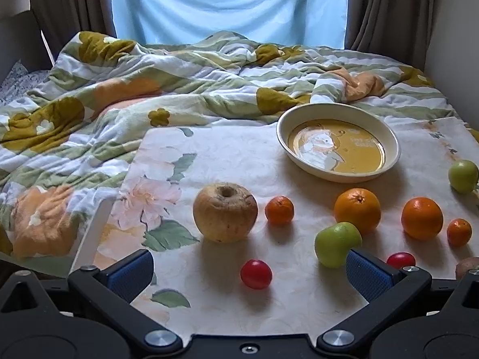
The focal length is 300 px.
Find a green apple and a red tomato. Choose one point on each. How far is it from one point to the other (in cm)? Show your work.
Green apple: pixel (333, 242), depth ≈ 29.7 cm
Red tomato: pixel (254, 273), depth ≈ 29.1 cm
Offset in the image plane ≈ 8.6 cm
Depth offset = 29.7 − 29.1 = 0.6 cm
Distance = √(offset in the image plane² + depth offset²) = √(8.6² + 0.6²) = 8.6 cm
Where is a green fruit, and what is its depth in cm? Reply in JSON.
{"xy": [463, 173], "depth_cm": 37.5}
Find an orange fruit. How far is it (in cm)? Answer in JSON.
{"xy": [358, 206], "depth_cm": 32.8}
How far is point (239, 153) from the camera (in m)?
0.468
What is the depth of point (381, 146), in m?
0.464
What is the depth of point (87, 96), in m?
0.887
